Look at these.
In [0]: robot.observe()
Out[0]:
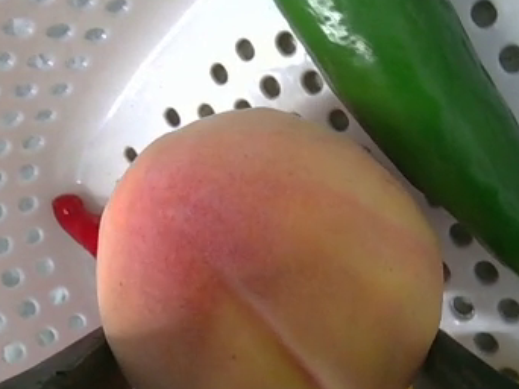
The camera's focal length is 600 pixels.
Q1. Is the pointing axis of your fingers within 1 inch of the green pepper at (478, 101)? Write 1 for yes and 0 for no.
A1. 0

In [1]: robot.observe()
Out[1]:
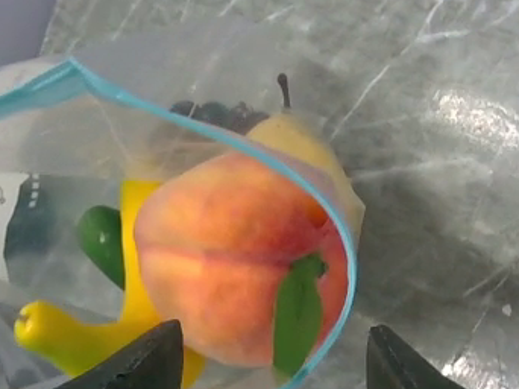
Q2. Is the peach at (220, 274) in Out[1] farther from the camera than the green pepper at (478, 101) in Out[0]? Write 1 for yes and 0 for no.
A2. 1

